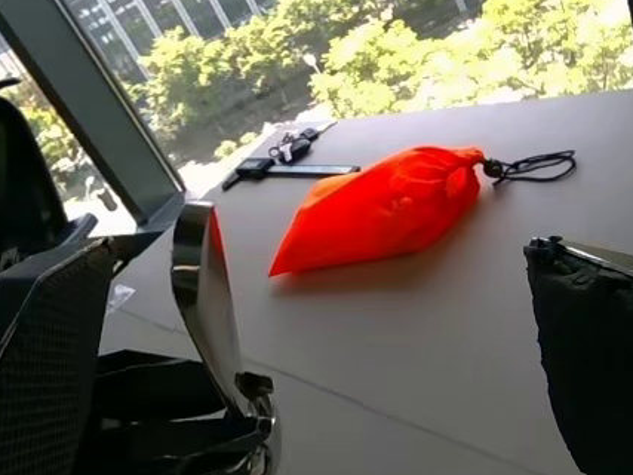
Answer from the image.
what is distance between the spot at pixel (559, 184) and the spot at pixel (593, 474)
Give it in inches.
Roughly 17.6 in.

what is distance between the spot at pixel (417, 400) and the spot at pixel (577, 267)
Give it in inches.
Roughly 12.2 in.

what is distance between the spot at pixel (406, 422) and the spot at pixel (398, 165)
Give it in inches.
Roughly 8.6 in.

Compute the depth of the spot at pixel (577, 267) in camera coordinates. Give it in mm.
Roughly 90 mm.

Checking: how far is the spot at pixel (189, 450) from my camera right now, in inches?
Roughly 6.4 in.

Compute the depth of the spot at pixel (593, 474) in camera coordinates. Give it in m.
Roughly 0.087 m.

